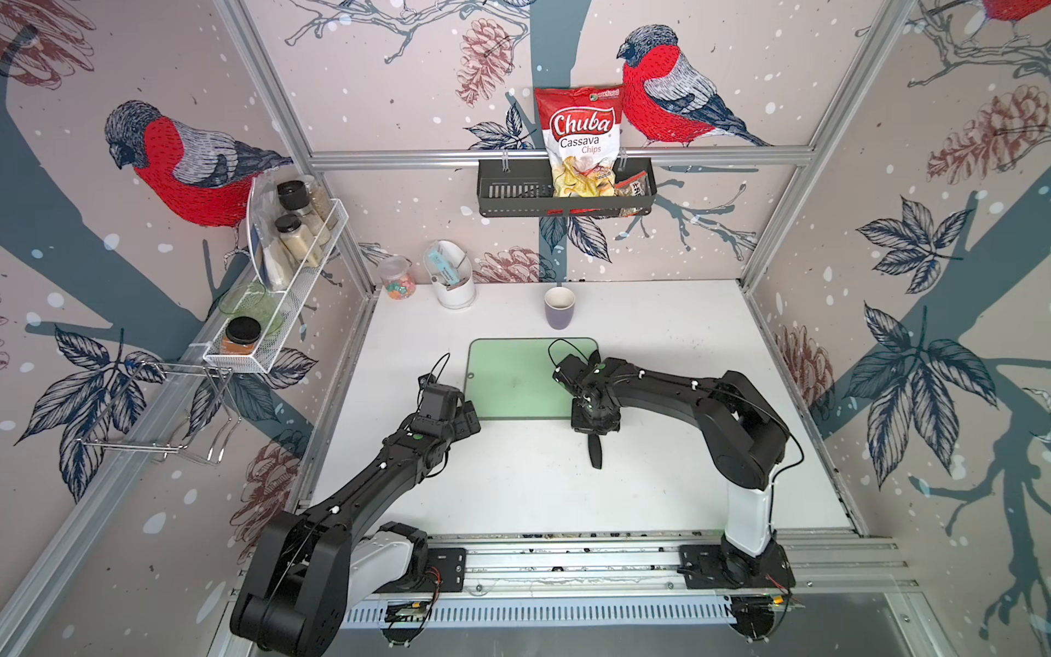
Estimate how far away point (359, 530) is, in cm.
47.1
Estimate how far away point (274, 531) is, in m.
0.42
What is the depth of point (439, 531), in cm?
79.5
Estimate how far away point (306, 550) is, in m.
0.45
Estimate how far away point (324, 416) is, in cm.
100.7
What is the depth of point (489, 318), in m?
1.13
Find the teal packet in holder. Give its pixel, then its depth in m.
(448, 272), 1.061 m
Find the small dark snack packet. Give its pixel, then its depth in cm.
(639, 185), 87.6 cm
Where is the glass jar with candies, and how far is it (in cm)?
(398, 275), 114.8 cm
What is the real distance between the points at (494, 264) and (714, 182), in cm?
65.6
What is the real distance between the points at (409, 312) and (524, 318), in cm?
34.5
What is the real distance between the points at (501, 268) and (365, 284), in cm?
42.4
